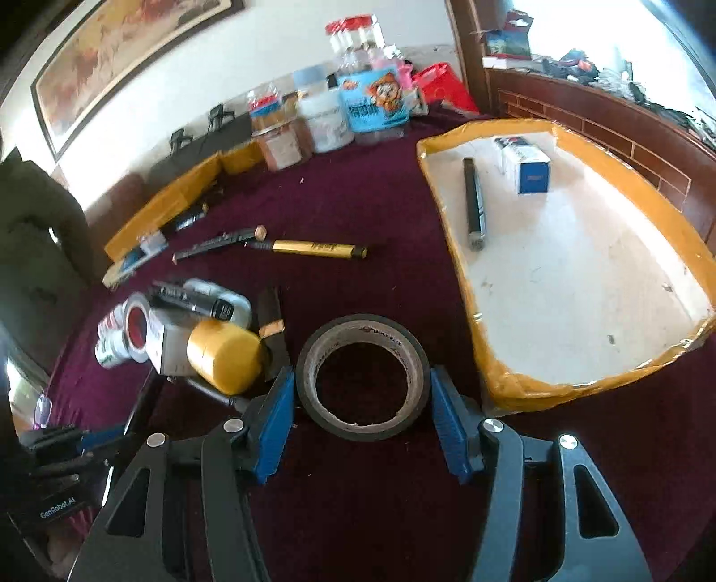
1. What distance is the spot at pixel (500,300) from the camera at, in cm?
About 15 cm.
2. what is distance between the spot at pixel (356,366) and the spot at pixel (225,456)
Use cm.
About 10 cm apart.
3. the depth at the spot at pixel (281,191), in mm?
348 mm or so.
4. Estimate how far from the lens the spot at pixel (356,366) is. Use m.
The spot at pixel (356,366) sits about 0.15 m away.
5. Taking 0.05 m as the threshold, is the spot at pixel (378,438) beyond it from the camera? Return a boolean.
True
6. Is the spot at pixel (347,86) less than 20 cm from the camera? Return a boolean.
False
